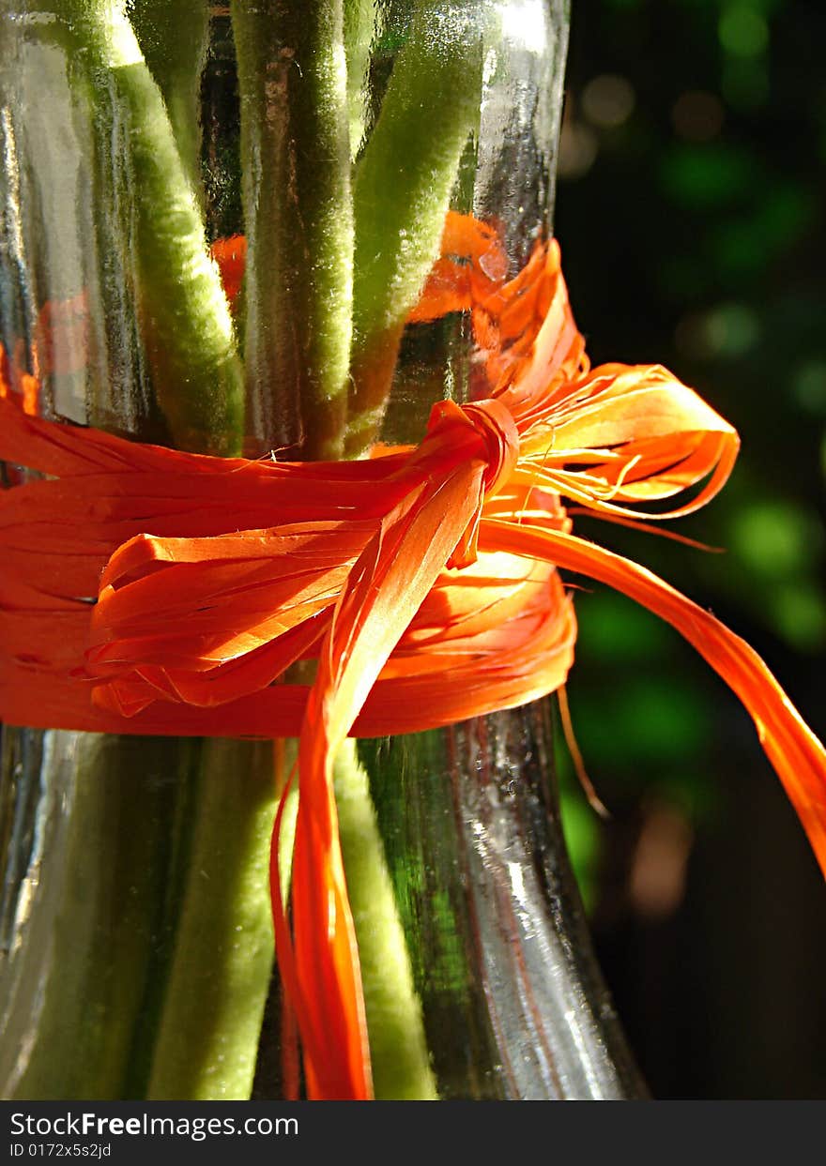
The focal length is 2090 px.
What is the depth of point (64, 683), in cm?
28.9
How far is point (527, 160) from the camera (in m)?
0.30
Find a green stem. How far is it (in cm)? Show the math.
Position in the image: (99, 916)
Endpoints: (77, 1097), (123, 737)
Apparent size = √((123 − 77)² + (1097 − 737)²) = 363 px
Physical size ≈ 5.1 cm
Depth = focal length × physical size / apparent size = 2090 × 5.1 / 363 = 29.4 cm
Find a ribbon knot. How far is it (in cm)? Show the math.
Position in the image: (468, 449)
Endpoints: (469, 566), (471, 403)
Apparent size = √((471 − 469)² + (566 − 403)²) = 163 px
Physical size ≈ 2.1 cm
Depth = focal length × physical size / apparent size = 2090 × 2.1 / 163 = 26.9 cm
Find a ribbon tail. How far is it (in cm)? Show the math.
Position in the image: (320, 742)
Endpoints: (311, 1097), (427, 480)
Apparent size = √((427 − 311)² + (1097 − 480)²) = 628 px
Physical size ≈ 7.5 cm
Depth = focal length × physical size / apparent size = 2090 × 7.5 / 628 = 25.0 cm
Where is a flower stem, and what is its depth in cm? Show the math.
Position in the image: (380, 946)
Endpoints: (345, 743), (408, 1099)
Apparent size = √((408 − 345)² + (1099 − 743)²) = 362 px
Physical size ≈ 5.1 cm
Depth = focal length × physical size / apparent size = 2090 × 5.1 / 362 = 29.4 cm
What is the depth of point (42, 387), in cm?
29.8
